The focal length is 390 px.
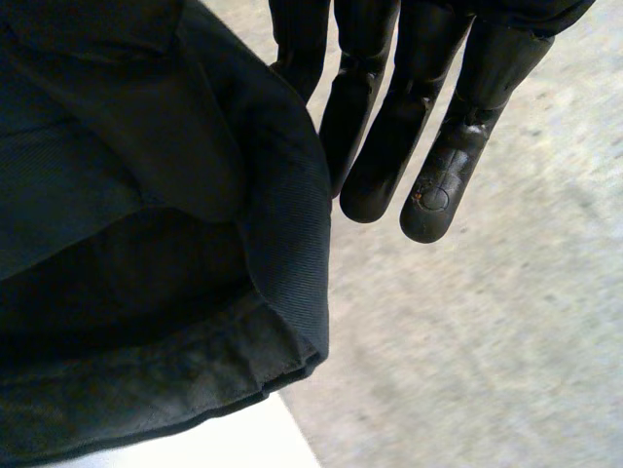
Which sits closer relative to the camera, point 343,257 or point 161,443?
point 161,443

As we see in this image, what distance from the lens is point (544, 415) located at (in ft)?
1.810

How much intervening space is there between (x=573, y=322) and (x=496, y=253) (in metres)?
0.142

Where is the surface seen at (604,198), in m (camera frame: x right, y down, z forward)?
(0.433, -0.047, 0.553)

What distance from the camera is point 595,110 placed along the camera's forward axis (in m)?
0.565

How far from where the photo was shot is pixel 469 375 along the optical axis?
0.580m

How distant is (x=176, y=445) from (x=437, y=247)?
44.6 centimetres

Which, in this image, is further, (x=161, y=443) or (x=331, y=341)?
(x=331, y=341)

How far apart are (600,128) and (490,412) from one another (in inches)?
17.84

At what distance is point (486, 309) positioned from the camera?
58.2 centimetres

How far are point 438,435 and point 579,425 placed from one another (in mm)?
195

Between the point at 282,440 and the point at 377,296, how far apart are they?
0.261 meters

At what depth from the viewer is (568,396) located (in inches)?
21.50

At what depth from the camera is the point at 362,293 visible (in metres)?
0.629

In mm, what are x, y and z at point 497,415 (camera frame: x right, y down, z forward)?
(283, 275, 567)

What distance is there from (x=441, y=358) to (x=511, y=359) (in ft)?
0.329

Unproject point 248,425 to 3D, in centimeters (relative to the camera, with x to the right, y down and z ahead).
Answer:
(-8.1, 26.4, 51.8)

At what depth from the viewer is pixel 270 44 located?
2.298ft

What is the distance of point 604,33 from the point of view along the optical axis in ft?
1.868

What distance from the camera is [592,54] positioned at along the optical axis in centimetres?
57.1

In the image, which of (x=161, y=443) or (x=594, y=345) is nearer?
(x=161, y=443)
